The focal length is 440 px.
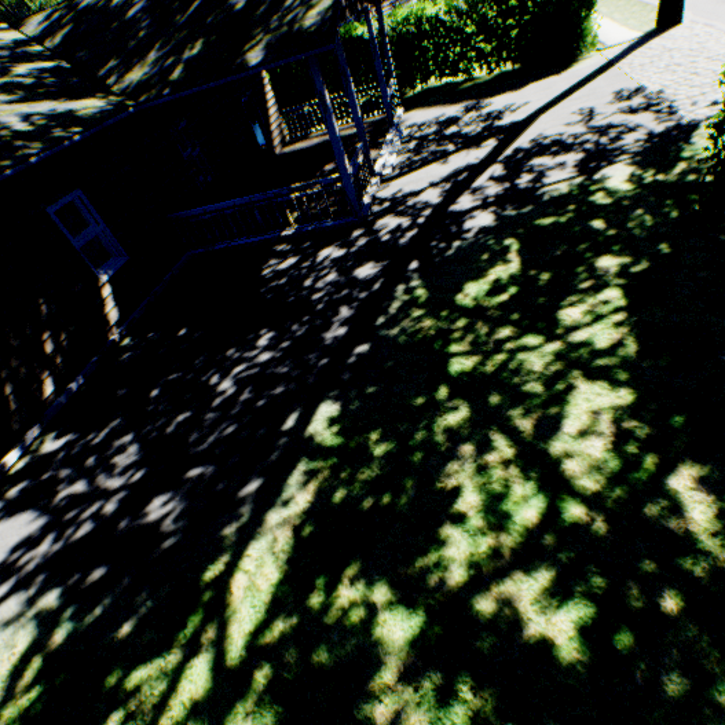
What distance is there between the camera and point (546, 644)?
3.41m

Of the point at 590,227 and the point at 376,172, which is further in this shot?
the point at 376,172

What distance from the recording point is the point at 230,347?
27.5 feet

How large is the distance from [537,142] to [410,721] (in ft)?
42.3

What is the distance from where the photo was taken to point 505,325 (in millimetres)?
6584

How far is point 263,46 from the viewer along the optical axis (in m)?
8.86

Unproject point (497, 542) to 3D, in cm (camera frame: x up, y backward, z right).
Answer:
(-177, -416, 133)

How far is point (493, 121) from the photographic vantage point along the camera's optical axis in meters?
14.2

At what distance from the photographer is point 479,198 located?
1021cm

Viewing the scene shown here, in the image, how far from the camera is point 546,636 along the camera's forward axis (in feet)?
11.3

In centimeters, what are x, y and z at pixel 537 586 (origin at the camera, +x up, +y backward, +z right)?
(-201, -375, 157)

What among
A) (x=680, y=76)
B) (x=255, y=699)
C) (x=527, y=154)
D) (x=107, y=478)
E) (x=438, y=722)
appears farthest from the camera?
(x=680, y=76)

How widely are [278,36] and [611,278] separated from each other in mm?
7607

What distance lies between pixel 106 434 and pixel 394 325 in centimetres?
507

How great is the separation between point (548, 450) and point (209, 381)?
18.3 feet

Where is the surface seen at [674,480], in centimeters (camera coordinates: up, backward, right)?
(-116, -409, 307)

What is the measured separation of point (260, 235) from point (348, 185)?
277cm

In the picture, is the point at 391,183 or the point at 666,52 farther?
the point at 666,52

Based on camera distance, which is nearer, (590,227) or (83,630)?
(83,630)

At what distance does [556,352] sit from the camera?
585 centimetres

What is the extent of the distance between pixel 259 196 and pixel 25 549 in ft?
27.7

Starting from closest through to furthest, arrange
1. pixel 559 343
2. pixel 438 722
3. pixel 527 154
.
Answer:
1. pixel 438 722
2. pixel 559 343
3. pixel 527 154

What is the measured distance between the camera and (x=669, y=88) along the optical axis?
39.5 feet
